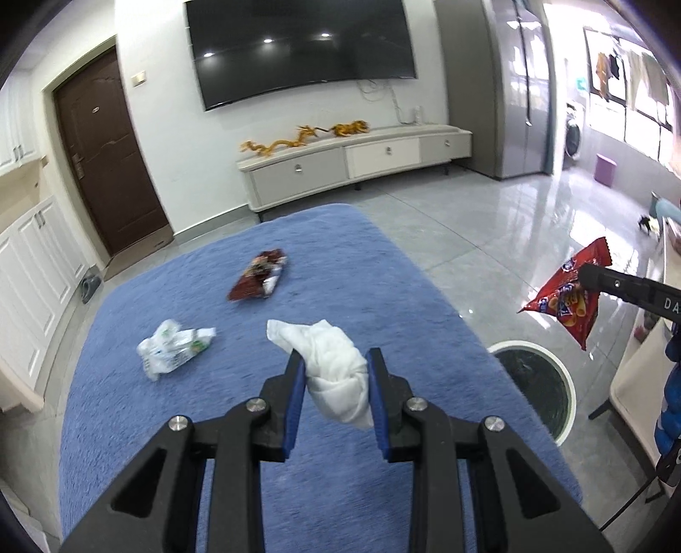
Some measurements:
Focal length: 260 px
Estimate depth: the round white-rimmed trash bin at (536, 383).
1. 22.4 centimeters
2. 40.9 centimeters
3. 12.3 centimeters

2.

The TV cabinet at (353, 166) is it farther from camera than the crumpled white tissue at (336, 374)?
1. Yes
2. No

1.

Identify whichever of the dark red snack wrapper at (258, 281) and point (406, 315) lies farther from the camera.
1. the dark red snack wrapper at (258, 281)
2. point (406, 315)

1.

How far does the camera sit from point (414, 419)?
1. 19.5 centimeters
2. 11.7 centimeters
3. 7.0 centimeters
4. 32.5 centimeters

3.

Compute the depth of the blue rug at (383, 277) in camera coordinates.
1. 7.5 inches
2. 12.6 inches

2.

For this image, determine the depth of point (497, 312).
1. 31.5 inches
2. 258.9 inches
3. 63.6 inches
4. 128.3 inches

1.

